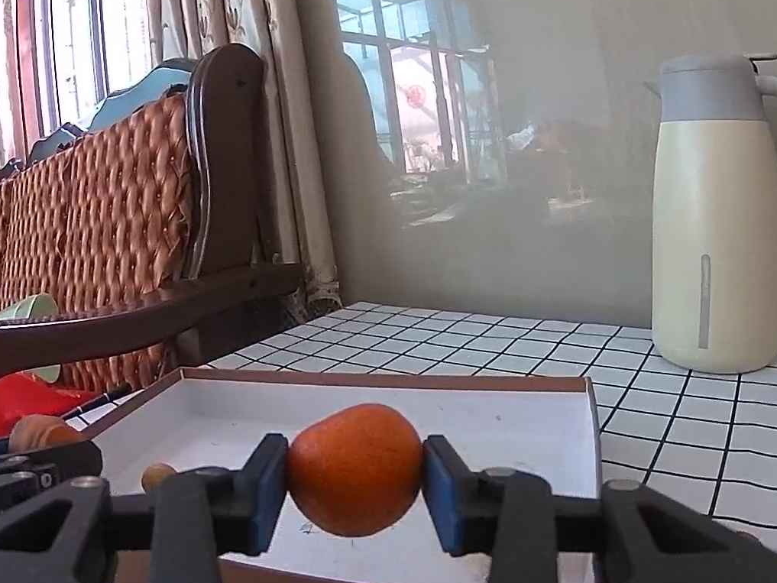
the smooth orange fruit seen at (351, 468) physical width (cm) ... 3.2
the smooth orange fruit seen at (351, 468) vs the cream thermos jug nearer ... smooth orange fruit
